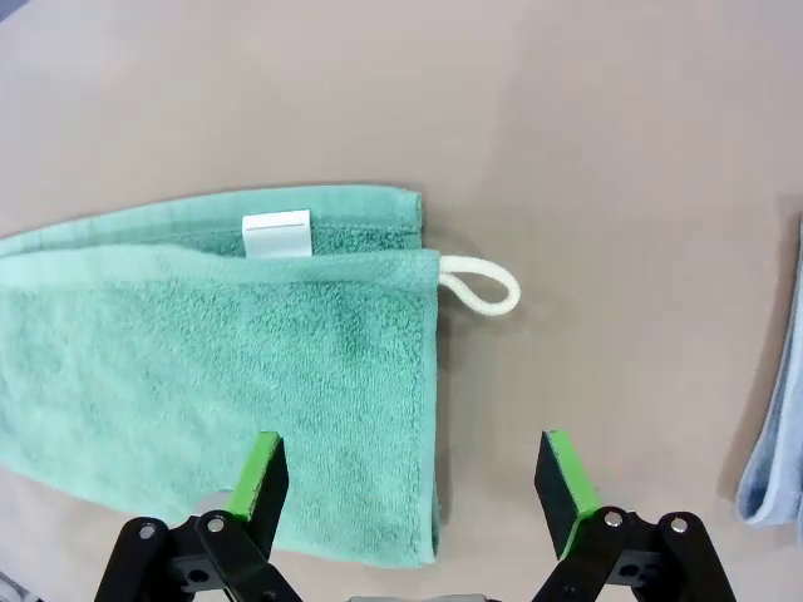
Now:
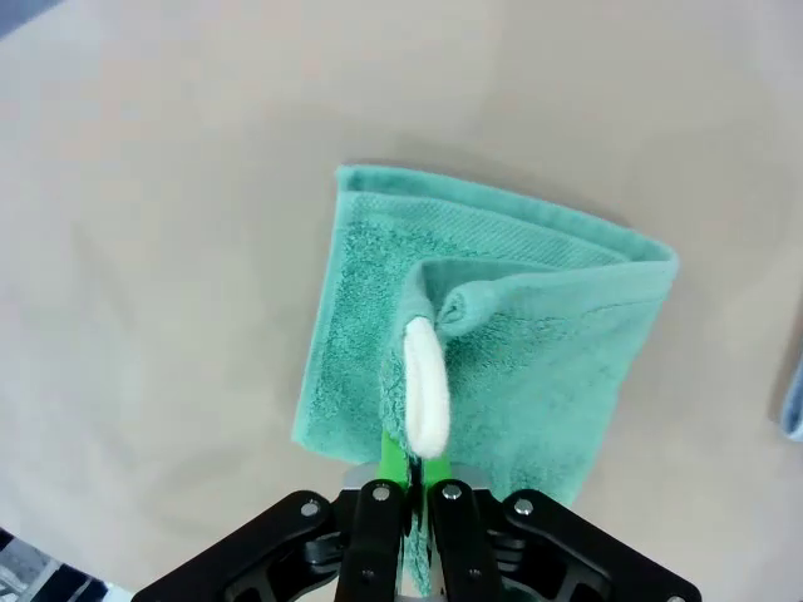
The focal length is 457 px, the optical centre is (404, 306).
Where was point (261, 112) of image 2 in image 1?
[88, 158]
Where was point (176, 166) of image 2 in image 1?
[33, 215]
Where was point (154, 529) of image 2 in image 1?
[74, 559]
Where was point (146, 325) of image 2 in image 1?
[29, 368]
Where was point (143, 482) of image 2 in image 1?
[55, 514]
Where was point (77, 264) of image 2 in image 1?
out of view
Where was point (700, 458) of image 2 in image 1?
hidden
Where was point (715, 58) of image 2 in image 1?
[610, 18]
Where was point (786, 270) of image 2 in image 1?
[737, 309]
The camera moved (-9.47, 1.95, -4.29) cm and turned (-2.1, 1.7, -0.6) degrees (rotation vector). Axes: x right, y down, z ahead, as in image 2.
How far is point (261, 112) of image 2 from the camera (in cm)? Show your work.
Same point in image 1: (88, 158)
Lens distortion: too large to triangulate
Depth: about 22.8 cm
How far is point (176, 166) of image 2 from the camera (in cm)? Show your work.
Same point in image 1: (33, 215)
Lens distortion: too large to triangulate
Depth: about 24.3 cm
